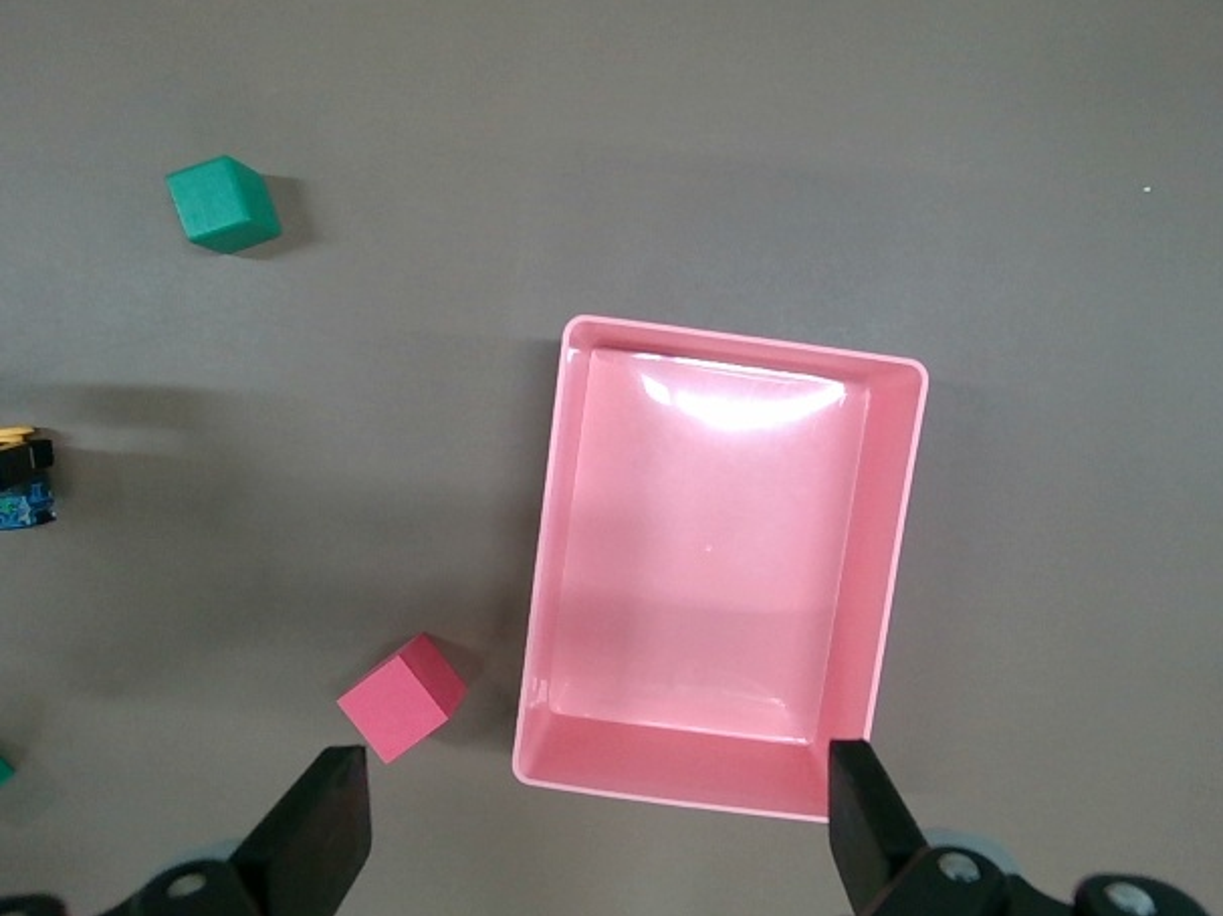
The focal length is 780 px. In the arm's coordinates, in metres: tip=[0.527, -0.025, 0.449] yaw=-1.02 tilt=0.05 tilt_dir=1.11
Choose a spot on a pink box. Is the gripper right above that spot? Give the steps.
Pink box: at (410, 695)
Spot straight below the gripper: (647, 505)
Gap right in the picture: about -0.174 m
Gap up in the picture: about -0.132 m
Picture right, in the arm's axes = (cos(yaw), sin(yaw)) = (cos(-1.02), sin(-1.02)) = (0.523, -0.852)
Picture up, in the arm's axes = (-sin(yaw), cos(yaw)) = (0.852, 0.523)
Move = gap right * picture right + gap up * picture up = -0.174 * (0.523, -0.852) + (-0.132) * (0.852, 0.523) = (-0.203, 0.079) m
New position = tip + move = (0.527, -0.025) + (-0.203, 0.079) = (0.324, 0.054) m
Distance to move = sqrt((-0.203)^2 + 0.079^2) = 0.218 m
Lined up (within 0.02 m)? 0.218 >= 0.02, so no
